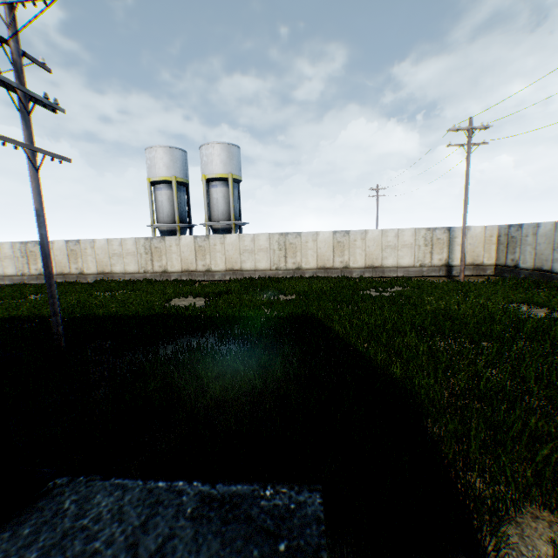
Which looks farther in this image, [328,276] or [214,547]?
[328,276]

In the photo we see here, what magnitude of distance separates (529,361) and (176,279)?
21.3 meters

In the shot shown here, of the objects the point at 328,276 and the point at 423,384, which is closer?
the point at 423,384

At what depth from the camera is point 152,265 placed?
75.6 feet

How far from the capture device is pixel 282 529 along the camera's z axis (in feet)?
8.32

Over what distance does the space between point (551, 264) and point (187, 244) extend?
24.0 meters

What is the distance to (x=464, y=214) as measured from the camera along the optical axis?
17.0 m

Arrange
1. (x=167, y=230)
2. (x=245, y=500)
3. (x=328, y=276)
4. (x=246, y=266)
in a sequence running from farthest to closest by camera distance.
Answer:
1. (x=167, y=230)
2. (x=246, y=266)
3. (x=328, y=276)
4. (x=245, y=500)

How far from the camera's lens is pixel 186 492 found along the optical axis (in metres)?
2.95

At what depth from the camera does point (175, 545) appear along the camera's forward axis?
2.43 m

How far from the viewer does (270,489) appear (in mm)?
2947

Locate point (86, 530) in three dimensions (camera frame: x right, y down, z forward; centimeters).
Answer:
(-178, 233, 258)

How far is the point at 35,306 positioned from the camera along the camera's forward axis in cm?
1452

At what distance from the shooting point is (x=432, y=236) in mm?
20875

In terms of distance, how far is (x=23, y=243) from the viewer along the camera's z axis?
2369cm

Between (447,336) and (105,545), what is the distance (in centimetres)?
918

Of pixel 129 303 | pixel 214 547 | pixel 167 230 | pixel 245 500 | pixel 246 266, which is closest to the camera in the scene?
pixel 214 547

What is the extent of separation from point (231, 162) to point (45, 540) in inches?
1126

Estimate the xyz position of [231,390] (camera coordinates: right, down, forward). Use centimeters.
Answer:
(-98, 229, 574)

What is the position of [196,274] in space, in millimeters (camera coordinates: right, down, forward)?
(-6728, -392, 22781)

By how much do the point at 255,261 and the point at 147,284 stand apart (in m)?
8.03

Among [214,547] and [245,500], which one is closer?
[214,547]

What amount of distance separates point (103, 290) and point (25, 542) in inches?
757
